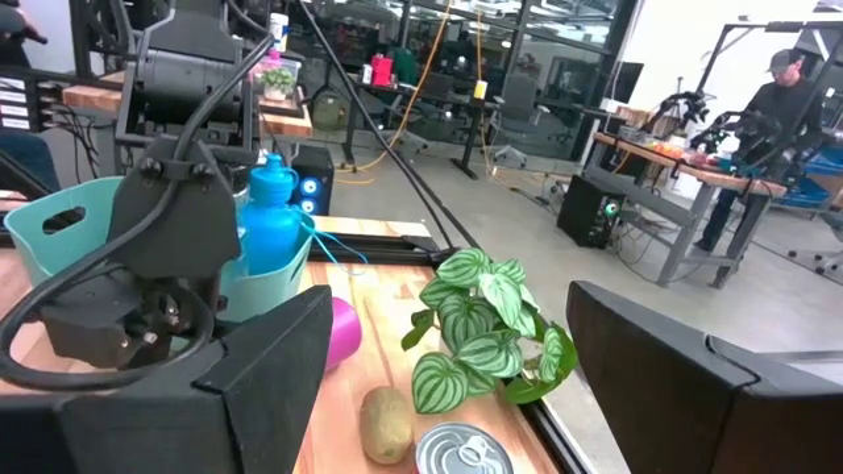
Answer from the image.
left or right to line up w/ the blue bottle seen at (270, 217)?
left
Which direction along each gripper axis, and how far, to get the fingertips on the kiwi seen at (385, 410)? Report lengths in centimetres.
left by 4.2 cm / down by 22.8 cm / forward by 21.3 cm
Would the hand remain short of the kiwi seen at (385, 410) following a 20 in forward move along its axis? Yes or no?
no
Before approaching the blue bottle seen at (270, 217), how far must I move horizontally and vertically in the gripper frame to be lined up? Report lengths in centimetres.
left by 11.0 cm / down by 3.2 cm
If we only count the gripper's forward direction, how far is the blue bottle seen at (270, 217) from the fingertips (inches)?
6.9 in
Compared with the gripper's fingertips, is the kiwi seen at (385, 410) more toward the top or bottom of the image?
bottom
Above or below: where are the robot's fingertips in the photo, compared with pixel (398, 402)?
above
